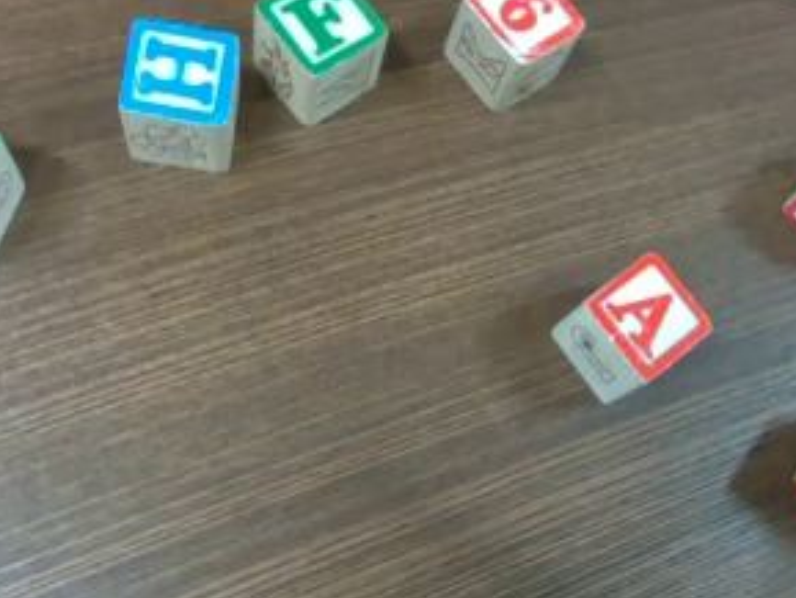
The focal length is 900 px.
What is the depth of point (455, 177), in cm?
28.9
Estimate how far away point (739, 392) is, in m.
0.29
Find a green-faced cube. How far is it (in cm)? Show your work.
Position in the image: (320, 26)
Endpoints: (269, 78), (368, 4)
Size in pixels = √((368 - 269)² + (78 - 4)²) = 124 px
Physical size ≈ 3.7 cm
Depth = focal length · physical size / size in pixels = 900 · 3.7 / 124 = 26.9 cm
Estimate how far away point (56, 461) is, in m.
0.24
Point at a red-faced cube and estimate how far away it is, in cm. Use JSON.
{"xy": [516, 26], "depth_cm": 27.2}
